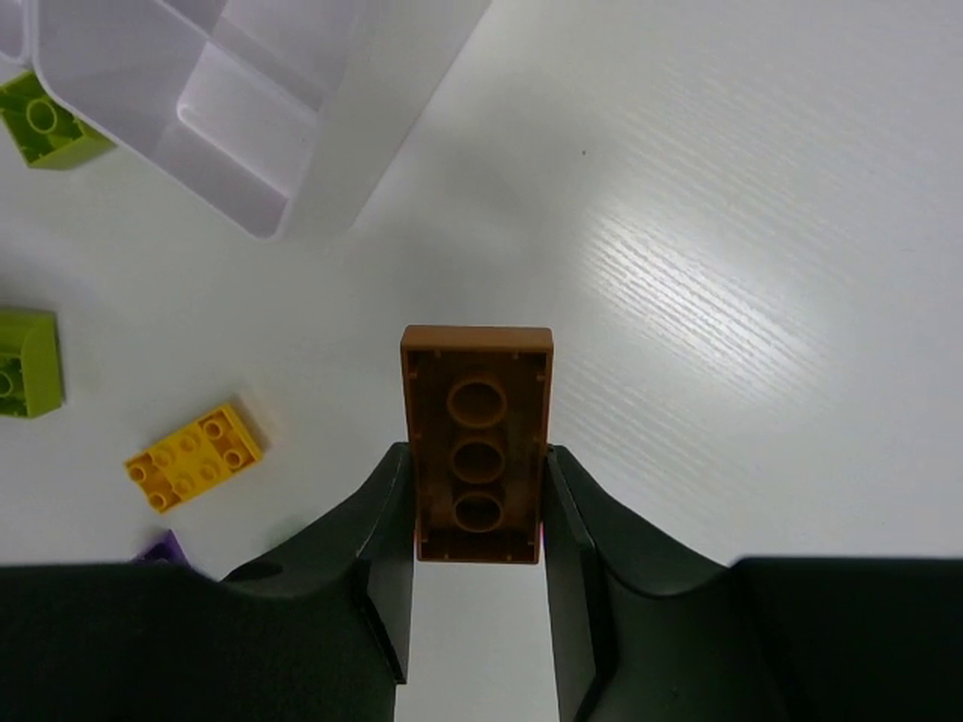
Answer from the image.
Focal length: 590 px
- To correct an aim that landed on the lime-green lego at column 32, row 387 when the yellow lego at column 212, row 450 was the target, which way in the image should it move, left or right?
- right
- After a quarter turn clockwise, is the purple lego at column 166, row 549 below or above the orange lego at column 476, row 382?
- above
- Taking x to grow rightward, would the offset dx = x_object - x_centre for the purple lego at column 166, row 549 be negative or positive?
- negative
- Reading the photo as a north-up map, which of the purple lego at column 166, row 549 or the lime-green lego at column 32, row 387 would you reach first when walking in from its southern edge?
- the purple lego
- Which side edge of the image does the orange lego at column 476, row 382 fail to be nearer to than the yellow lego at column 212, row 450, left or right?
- left
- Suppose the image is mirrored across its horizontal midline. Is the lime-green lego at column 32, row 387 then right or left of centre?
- left
